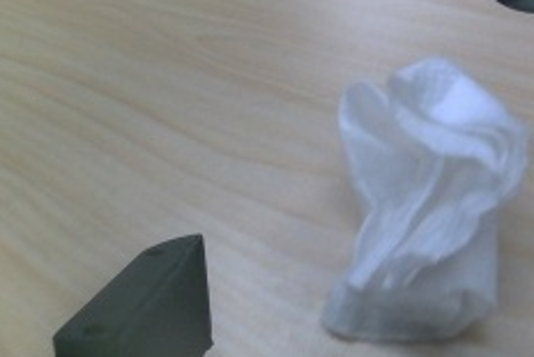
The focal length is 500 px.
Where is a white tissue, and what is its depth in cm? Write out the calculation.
Pixel: (433, 134)
Edges: (416, 339), (438, 59)
Apparent span = sqrt((438 - 416)^2 + (339 - 59)^2) = 281 px
True span: about 8.1 cm
Distance = focal length * true span / apparent span = 500 * 8.1 / 281 = 14.4 cm
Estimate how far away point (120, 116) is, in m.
0.224
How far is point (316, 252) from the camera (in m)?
0.169
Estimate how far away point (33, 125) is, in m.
0.230
